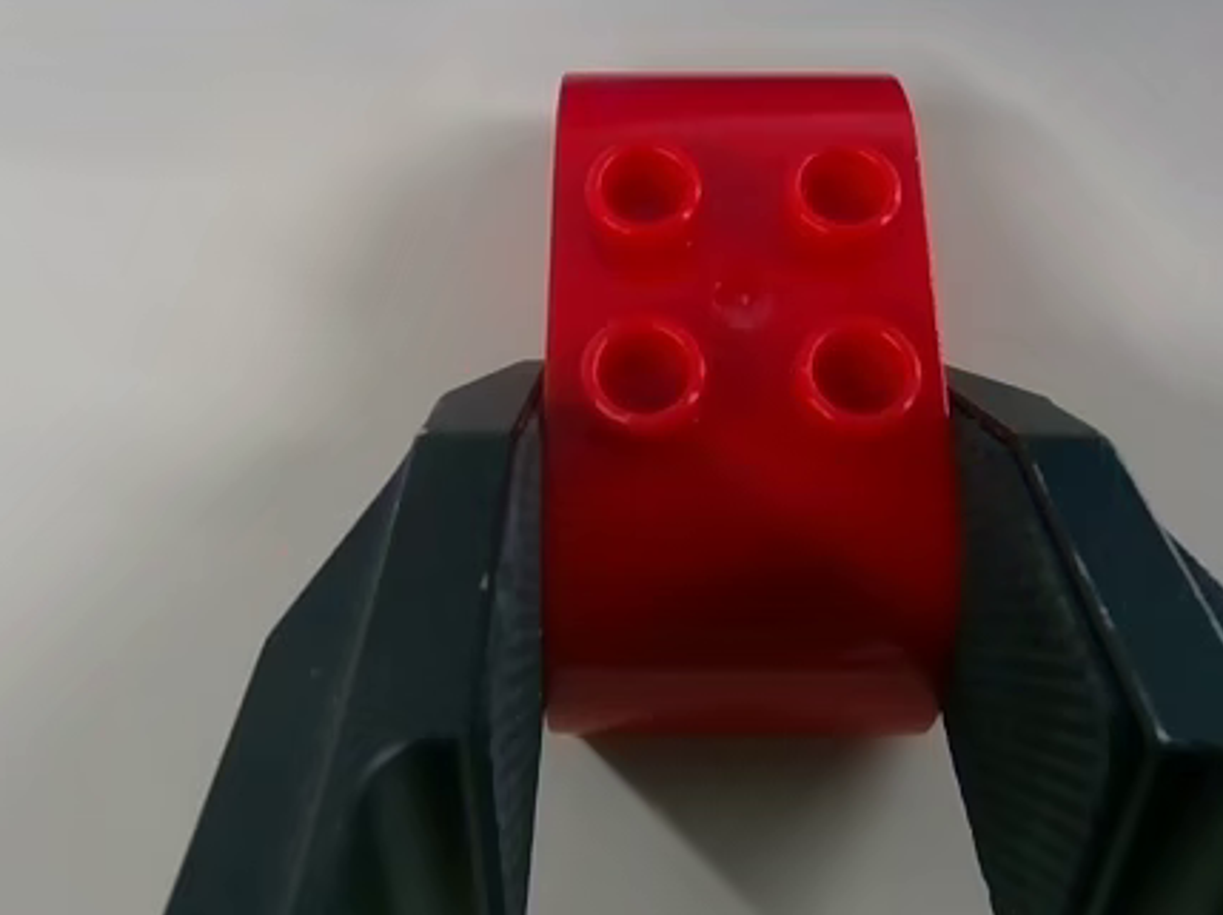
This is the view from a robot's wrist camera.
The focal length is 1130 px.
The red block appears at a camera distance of 8.5 cm.
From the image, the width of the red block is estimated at 3.0 cm.
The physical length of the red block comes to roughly 5.5 cm.
